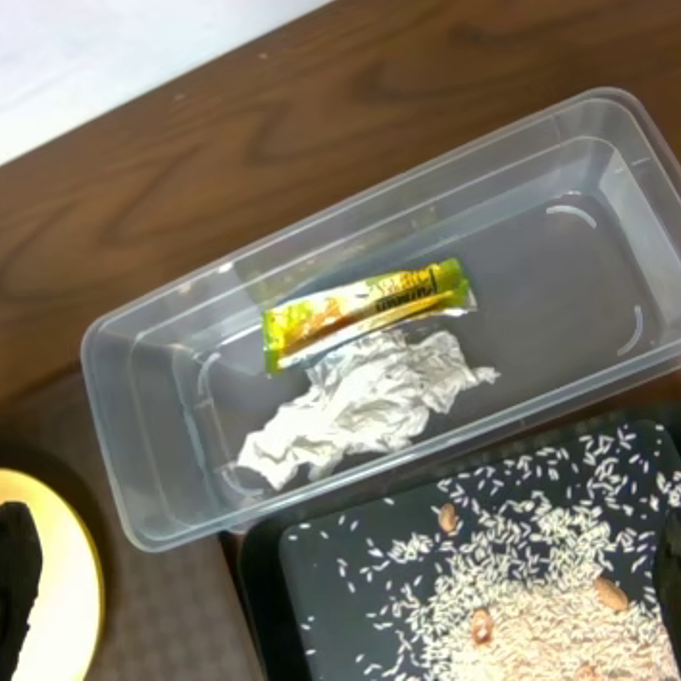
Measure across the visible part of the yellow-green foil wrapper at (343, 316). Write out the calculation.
Real size ≈ 13.3 cm
Edges: (264, 342), (466, 278)
Apparent size = sqrt((466 - 264)^2 + (342 - 278)^2) = 212 px
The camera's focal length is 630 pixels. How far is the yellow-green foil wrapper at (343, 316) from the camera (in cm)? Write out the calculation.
Depth = focal length * real size / apparent size = 630 * 13.3 / 212 = 39.5 cm
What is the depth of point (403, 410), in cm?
37.3
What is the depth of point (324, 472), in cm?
38.3
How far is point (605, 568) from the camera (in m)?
0.35
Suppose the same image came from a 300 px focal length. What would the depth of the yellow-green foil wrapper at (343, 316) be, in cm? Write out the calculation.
Depth = focal length * real size / apparent size = 300 * 13.3 / 212 = 18.8 cm
